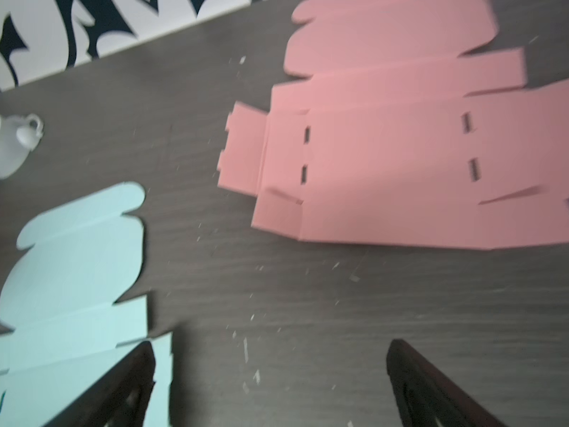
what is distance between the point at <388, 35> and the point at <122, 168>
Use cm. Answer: 35.8 cm
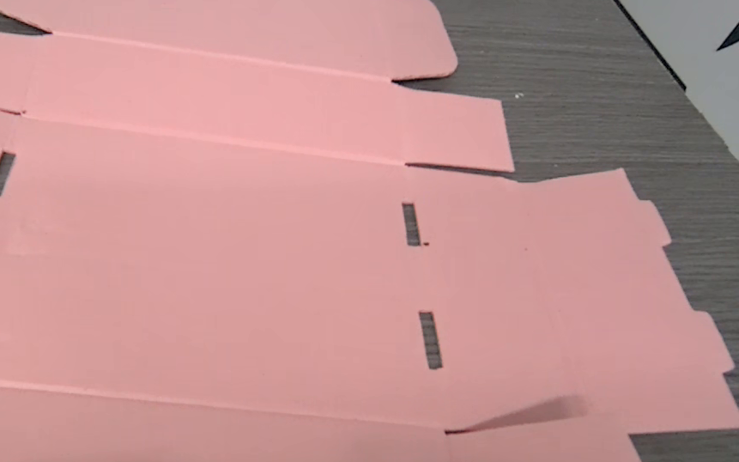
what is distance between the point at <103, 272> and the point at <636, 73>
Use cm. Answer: 27.9 cm
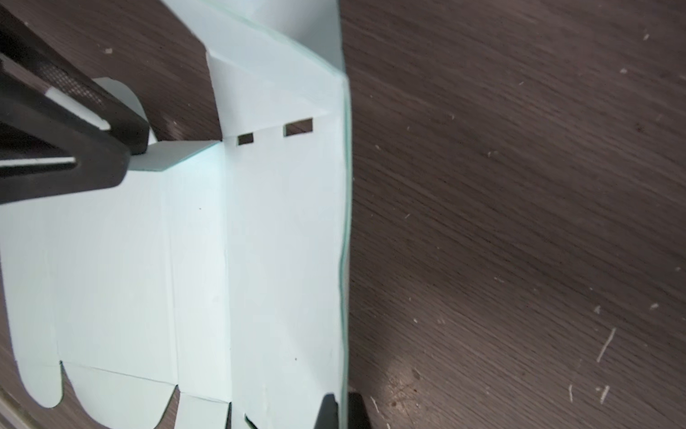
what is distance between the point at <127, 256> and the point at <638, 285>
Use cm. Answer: 25.4 cm
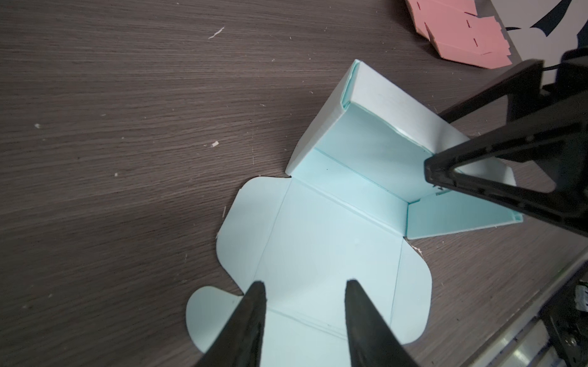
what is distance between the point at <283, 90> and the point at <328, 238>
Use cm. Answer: 15.2 cm
